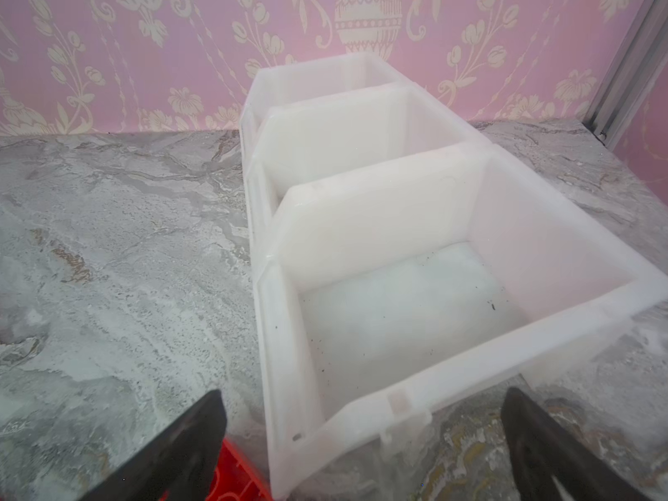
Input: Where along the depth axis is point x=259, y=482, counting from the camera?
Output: Approximately 132 millimetres.
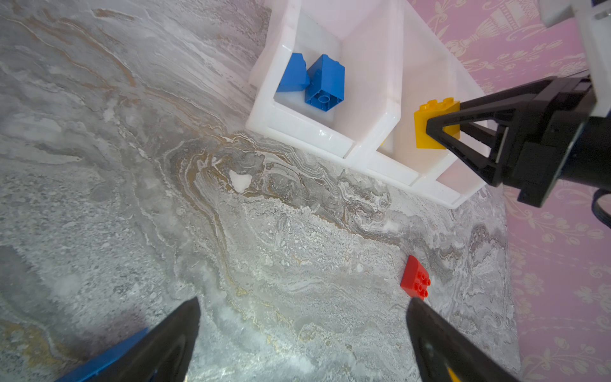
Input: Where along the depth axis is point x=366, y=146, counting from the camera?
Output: Approximately 220 millimetres.
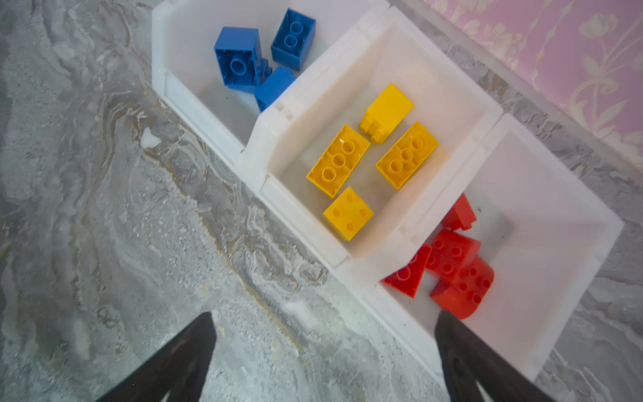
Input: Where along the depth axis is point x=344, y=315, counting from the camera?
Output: Approximately 221 millimetres.
